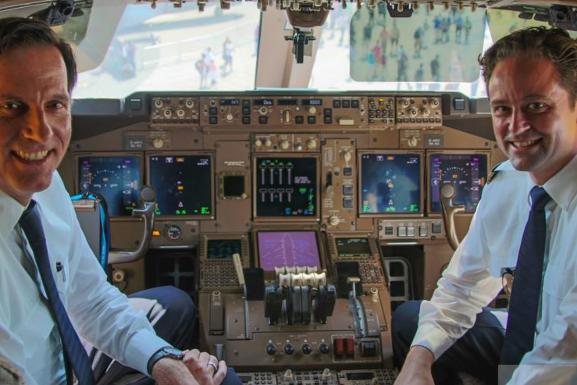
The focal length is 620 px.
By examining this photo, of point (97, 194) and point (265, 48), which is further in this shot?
point (265, 48)

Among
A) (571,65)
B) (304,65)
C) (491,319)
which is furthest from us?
(304,65)

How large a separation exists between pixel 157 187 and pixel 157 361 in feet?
6.23

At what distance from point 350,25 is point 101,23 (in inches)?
64.0

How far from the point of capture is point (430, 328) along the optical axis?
7.05 ft

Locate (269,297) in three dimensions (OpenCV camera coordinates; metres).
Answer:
(-0.09, 0.50, 2.96)

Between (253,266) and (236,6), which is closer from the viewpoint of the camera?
(253,266)

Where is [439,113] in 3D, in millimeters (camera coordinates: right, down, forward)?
(885, -462, 3620)

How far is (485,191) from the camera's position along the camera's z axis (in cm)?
230

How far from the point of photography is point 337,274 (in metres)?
3.35

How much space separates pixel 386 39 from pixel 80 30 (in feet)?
6.47

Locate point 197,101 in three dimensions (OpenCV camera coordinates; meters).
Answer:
(-0.52, -0.52, 3.48)

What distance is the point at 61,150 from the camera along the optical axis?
5.42 feet

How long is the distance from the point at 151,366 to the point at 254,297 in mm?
1414

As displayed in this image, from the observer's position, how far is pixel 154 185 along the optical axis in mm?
3562

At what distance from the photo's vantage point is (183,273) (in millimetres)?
3656

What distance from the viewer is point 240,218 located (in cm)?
359

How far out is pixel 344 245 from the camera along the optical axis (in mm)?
3593

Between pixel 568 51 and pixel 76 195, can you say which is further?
pixel 76 195

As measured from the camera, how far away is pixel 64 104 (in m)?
1.66

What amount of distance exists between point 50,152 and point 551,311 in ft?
4.94

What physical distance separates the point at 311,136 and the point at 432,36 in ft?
3.99

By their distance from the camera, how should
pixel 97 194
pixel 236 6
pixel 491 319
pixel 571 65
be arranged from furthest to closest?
pixel 236 6, pixel 97 194, pixel 491 319, pixel 571 65
